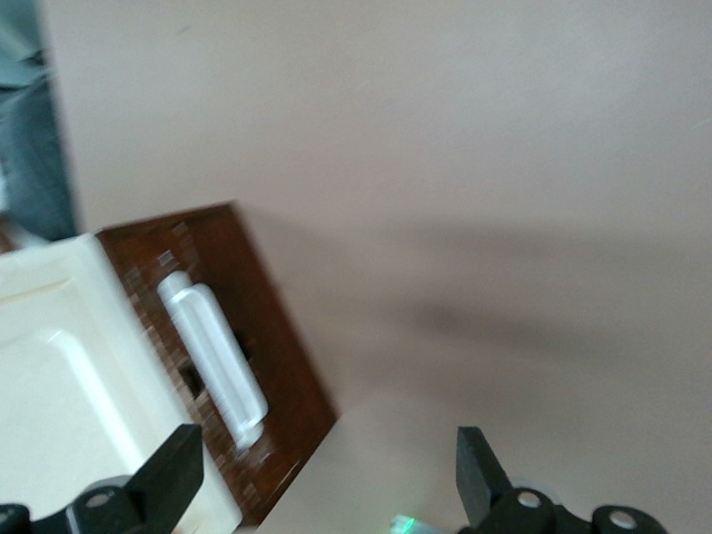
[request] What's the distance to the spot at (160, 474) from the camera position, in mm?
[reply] Approx. 115 mm.
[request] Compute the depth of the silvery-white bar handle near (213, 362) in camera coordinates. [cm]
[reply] Approx. 47.0 cm.
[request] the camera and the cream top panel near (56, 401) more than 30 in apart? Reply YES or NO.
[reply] NO.
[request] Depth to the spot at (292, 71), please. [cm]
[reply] Approx. 50.7 cm.
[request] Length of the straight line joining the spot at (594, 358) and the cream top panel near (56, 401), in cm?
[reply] Approx. 53.1 cm.
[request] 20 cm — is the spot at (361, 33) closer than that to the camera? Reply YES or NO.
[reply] NO.
